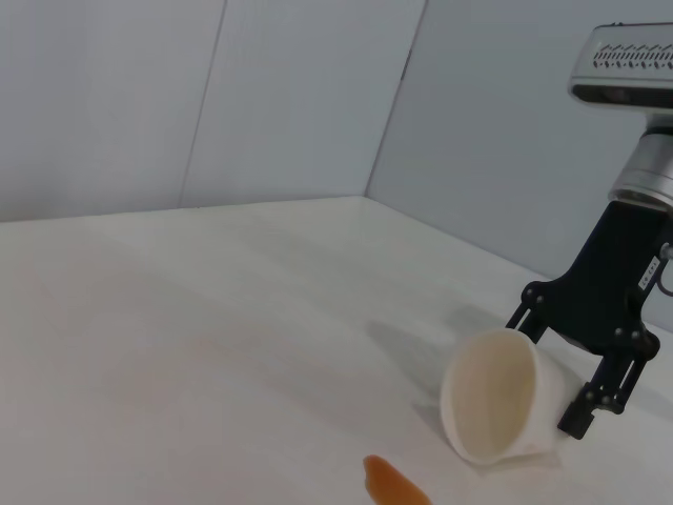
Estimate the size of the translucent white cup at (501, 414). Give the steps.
Actual size ≈ 7.6 cm
Opposite edges: (486, 464), (526, 337)
Size in the image = √((526 - 486)² + (464 - 337)²) = 133 px
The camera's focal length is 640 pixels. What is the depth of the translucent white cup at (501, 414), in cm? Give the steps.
Depth = focal length · actual size / size in the image = 640 · 7.6 / 133 = 36.6 cm
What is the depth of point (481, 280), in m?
0.711
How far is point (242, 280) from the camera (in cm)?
50.7
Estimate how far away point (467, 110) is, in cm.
81.2
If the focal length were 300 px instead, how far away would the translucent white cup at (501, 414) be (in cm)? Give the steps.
Depth = focal length · actual size / size in the image = 300 · 7.6 / 133 = 17.1 cm
